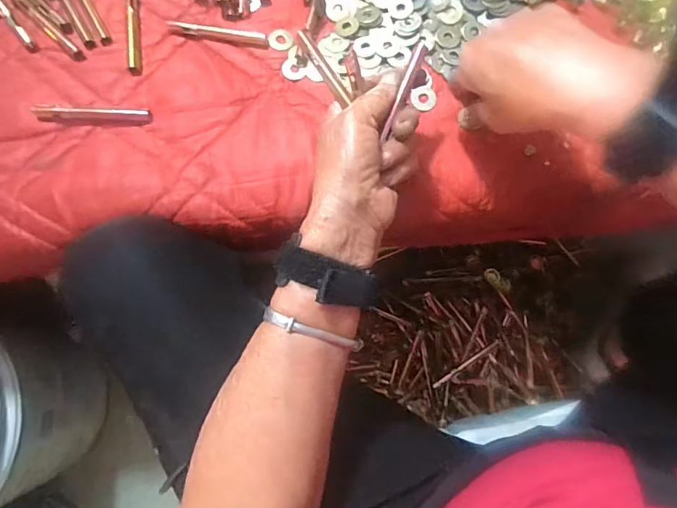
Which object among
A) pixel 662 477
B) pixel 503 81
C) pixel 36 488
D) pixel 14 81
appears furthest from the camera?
pixel 36 488

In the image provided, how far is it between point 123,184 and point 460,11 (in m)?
0.324

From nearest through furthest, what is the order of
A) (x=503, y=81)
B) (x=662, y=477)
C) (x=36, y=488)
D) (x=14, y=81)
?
1. (x=503, y=81)
2. (x=662, y=477)
3. (x=14, y=81)
4. (x=36, y=488)

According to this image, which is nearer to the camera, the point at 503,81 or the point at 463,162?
the point at 503,81

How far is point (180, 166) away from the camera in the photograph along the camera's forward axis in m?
0.383

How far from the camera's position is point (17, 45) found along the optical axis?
0.408m

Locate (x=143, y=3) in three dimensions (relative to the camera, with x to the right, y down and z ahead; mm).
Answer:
(-175, -227, 418)

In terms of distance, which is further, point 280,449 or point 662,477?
point 662,477

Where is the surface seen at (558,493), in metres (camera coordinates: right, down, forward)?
(0.150, 0.161, 0.318)

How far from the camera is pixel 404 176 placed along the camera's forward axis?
33.2 centimetres

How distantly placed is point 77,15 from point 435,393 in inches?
22.99

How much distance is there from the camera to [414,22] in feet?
1.299

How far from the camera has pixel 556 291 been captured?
695 mm

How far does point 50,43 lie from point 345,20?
0.254 meters

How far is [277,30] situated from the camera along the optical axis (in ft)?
1.327

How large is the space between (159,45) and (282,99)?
12.2cm

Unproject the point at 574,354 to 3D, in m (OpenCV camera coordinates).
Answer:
(0.372, 0.156, 0.722)

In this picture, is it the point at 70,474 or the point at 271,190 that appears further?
the point at 70,474

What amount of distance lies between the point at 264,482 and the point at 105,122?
309mm

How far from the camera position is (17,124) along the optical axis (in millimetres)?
386

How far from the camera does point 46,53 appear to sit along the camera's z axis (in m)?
0.402

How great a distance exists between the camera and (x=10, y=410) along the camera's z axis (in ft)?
1.825

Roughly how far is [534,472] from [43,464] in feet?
2.082
